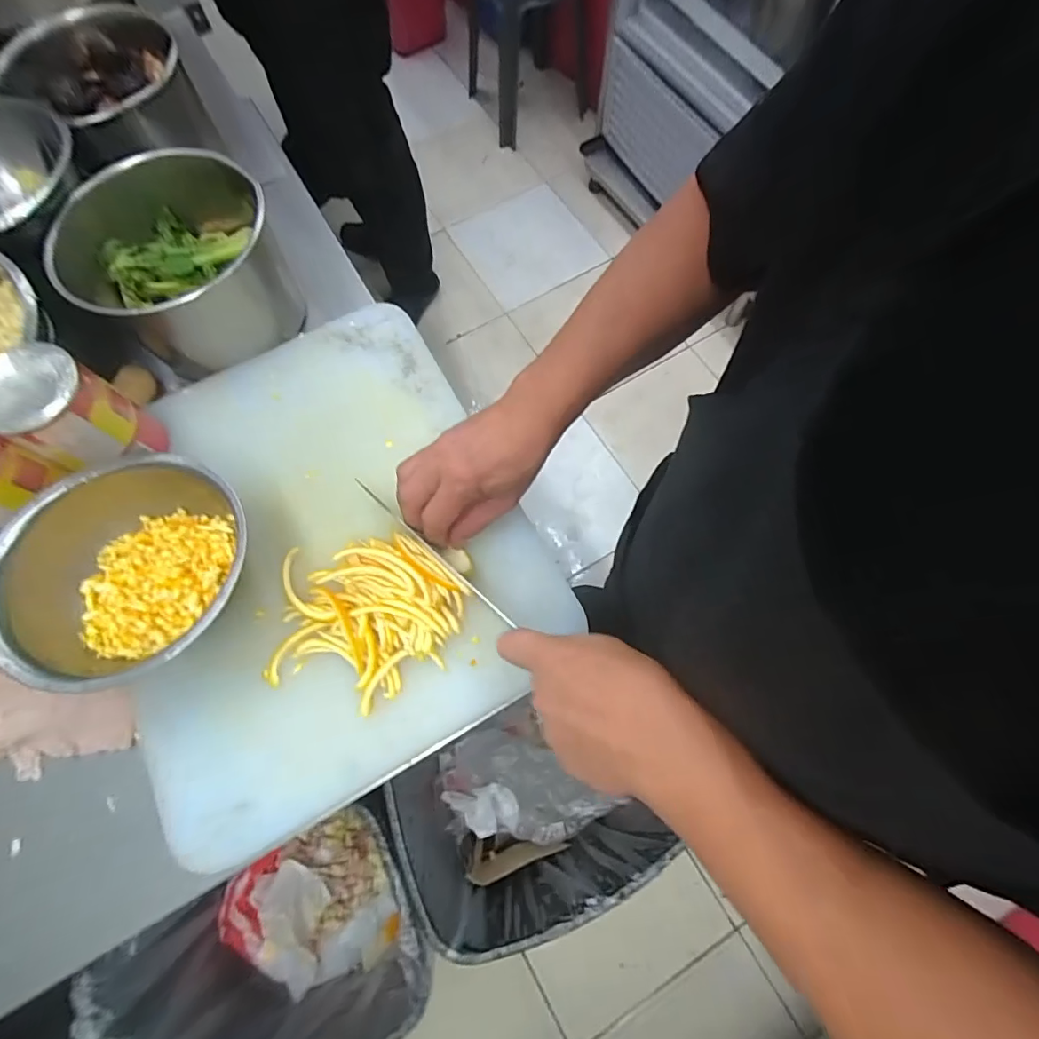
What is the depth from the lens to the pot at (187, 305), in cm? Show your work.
Opposite edges: (126, 158), (212, 375)
True size across the line of sight ≈ 22.2 cm
Size in pixels = √((212 - 126)² + (375 - 158)²) = 233 px
Focal length ≈ 500 px
Depth = focal length · true size / size in pixels = 500 · 22.2 / 233 = 47.6 cm
